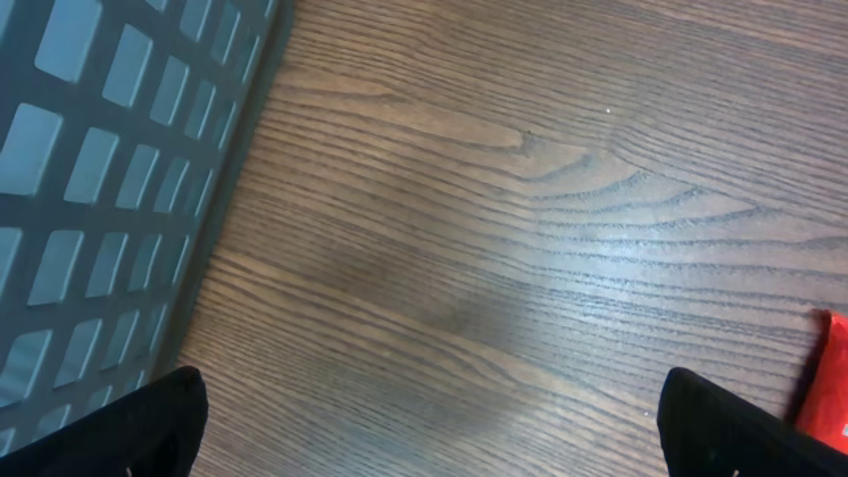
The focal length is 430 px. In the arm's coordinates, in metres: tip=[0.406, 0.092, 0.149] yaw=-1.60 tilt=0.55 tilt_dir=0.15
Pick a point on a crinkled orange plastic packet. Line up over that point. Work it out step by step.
Crinkled orange plastic packet: pixel (823, 419)
Spot straight below the gripper: (453, 319)
Offset right in the picture ≈ 0.181 m
Offset up in the picture ≈ -0.043 m
Picture right, in the arm's axes = (cos(yaw), sin(yaw)) = (cos(-1.60), sin(-1.60)) = (-0.029, -1.000)
Picture up, in the arm's axes = (-sin(yaw), cos(yaw)) = (1.000, -0.029)
Move = offset right × picture right + offset up × picture up = 0.181 × (-0.029, -1.000) + (-0.043) × (1.000, -0.029) = (-0.048, -0.180) m
Goal = tip + move = (0.406, 0.092) + (-0.048, -0.180) = (0.358, -0.088) m
Length of the move = √((-0.048)² + (-0.180)²) = 0.186 m
Lined up before the move (within 0.02 m)? 0.186 ≥ 0.02, so no
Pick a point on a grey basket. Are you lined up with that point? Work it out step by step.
Grey basket: pixel (137, 77)
Spot straight below the gripper: (453, 319)
Offset right in the picture ≈ -0.104 m
Offset up in the picture ≈ 0.093 m
Picture right, in the arm's axes = (cos(yaw), sin(yaw)) = (cos(-1.60), sin(-1.60)) = (-0.029, -1.000)
Picture up, in the arm's axes = (-sin(yaw), cos(yaw)) = (1.000, -0.029)
Move = offset right × picture right + offset up × picture up = -0.104 × (-0.029, -1.000) + 0.093 × (1.000, -0.029) = (0.096, 0.101) m
Goal = tip + move = (0.406, 0.092) + (0.096, 0.101) = (0.502, 0.193) m
Length of the move = √(0.096² + 0.101²) = 0.139 m
Lined up (within 0.02 m)? 0.139 ≥ 0.02, so no
